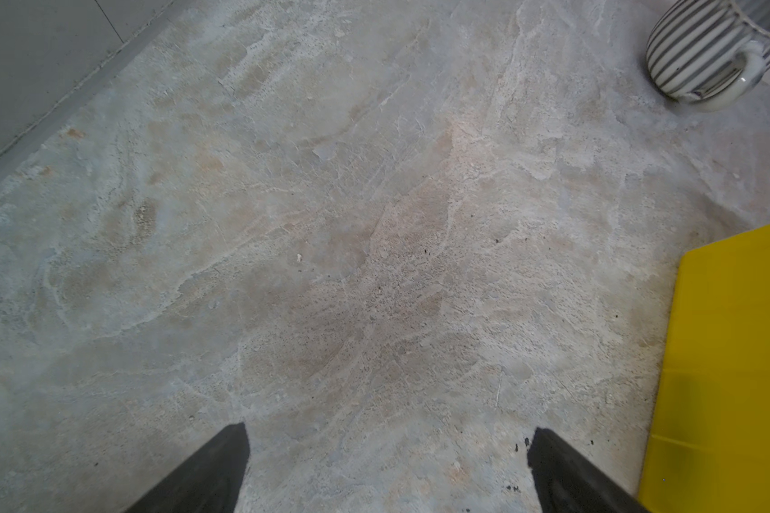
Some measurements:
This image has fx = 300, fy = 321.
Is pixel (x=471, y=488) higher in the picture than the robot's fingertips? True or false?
False

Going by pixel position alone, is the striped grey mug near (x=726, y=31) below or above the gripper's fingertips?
Above

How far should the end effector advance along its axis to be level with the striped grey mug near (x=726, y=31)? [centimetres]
24.2 centimetres

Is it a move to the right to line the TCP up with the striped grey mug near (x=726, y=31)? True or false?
True

